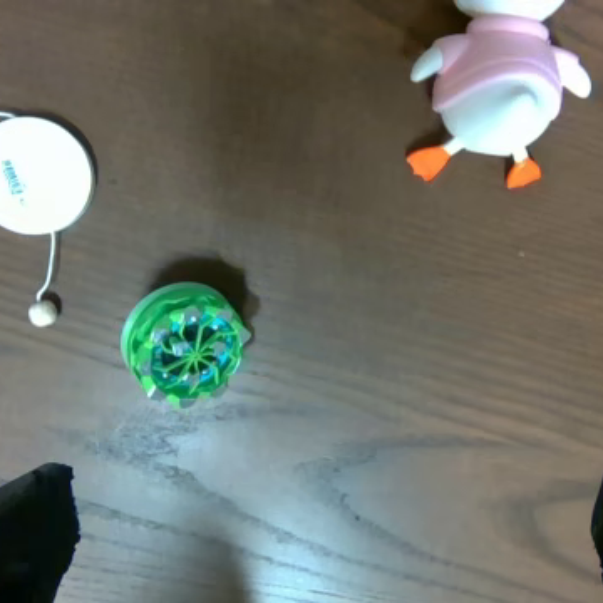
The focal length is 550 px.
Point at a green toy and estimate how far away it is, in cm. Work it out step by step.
Location: (186, 335)
Edge pixels: (150, 293), (218, 392)
Size in pixels = sqrt((218 - 150)**2 + (392 - 293)**2) = 120 px
Physical size ~ 5.3 cm
Depth = focal length * physical size / size in pixels = 550 * 5.3 / 120 = 24.3 cm
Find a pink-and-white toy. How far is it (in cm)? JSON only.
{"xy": [499, 67], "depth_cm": 21.7}
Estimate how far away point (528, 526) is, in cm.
29.9
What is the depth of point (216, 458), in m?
0.273
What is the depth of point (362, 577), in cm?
29.1
